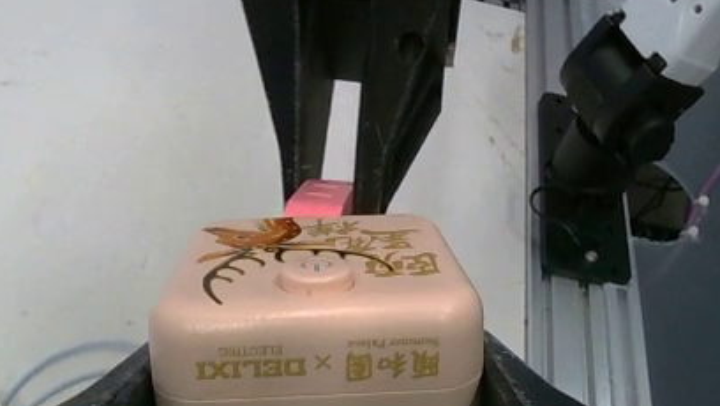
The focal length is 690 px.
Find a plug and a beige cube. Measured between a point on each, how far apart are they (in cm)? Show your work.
Plug: at (322, 198), depth ≈ 21.7 cm
Beige cube: at (316, 398), depth ≈ 11.1 cm
Offset in the image plane ≈ 3.7 cm
Depth offset = 21.7 − 11.1 = 10.6 cm
Total distance = √(offset in the image plane² + depth offset²) = √(3.7² + 10.6²) = 11.2 cm
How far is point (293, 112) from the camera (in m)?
0.22
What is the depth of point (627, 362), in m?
0.49
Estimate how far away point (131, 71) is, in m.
0.58
